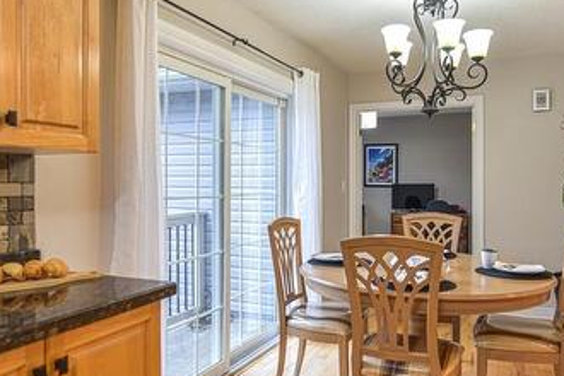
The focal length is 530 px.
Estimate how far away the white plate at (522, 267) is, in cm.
273.8
